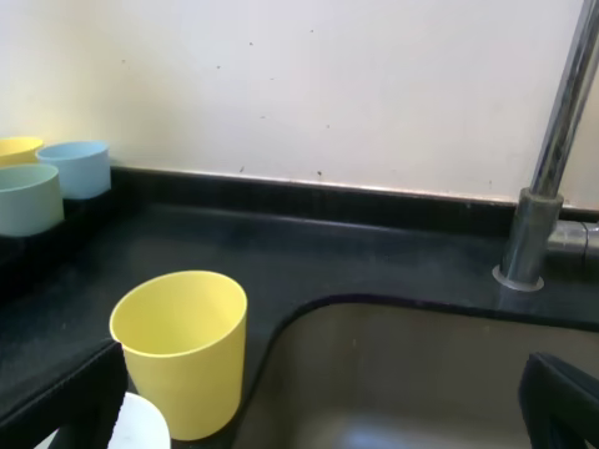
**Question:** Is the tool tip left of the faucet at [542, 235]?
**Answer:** Yes

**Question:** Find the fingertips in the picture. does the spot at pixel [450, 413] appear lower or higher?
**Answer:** Lower

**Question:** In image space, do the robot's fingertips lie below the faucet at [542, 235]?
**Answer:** Yes

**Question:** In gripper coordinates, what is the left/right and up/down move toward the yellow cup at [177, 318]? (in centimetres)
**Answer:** 10.2 cm to the left, 10.7 cm down

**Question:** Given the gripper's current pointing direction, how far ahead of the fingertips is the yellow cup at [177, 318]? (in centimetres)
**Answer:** 13.5 cm

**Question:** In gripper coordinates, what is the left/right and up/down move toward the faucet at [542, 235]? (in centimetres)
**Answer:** 19.3 cm to the right, 11.0 cm down

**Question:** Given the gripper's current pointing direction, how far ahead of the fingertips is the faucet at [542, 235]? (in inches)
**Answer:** 10.2 in

